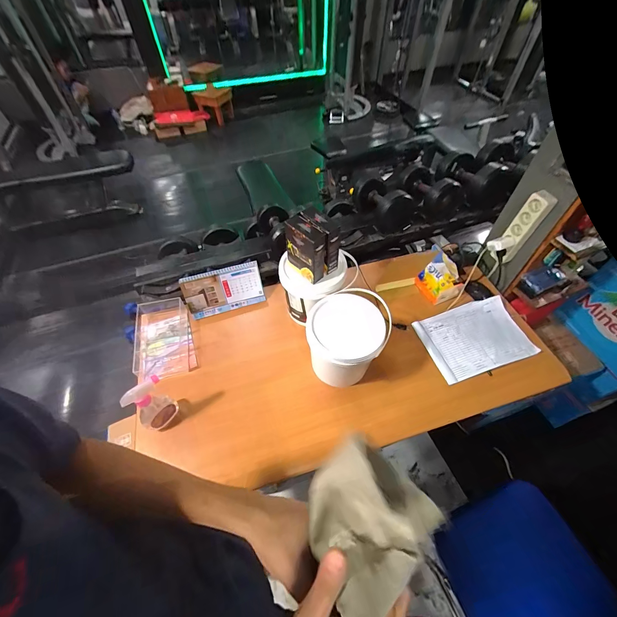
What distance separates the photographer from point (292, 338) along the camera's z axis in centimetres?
96.0

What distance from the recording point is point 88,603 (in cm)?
23.0

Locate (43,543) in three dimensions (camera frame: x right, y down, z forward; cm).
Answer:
(-18.9, 16.7, 21.1)

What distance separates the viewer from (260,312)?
3.386 ft

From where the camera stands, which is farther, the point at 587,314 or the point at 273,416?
the point at 587,314

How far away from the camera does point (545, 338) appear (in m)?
1.311

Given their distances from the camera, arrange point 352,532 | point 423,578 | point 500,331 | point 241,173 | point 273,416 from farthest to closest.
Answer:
point 241,173, point 423,578, point 500,331, point 273,416, point 352,532

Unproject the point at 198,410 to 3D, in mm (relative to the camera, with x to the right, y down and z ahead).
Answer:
(-308, 286, 828)

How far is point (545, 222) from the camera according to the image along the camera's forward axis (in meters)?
0.917

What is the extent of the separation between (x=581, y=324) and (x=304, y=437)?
4.346ft

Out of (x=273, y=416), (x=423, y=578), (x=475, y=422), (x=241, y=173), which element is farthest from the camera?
(x=241, y=173)

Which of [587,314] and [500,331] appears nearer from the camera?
[500,331]

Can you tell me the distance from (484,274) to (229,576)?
3.990ft

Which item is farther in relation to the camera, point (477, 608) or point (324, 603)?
point (477, 608)

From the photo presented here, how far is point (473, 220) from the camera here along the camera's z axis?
5.947 ft

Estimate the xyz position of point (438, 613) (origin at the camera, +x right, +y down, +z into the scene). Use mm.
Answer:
(514, 1209, 1173)

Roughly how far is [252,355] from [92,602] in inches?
27.35

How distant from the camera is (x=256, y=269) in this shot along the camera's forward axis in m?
1.004

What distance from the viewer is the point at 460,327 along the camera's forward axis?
0.983 m

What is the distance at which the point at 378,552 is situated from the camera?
0.919ft

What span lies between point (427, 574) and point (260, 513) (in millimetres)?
1349

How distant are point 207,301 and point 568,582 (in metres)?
1.332

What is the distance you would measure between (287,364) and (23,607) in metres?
0.721
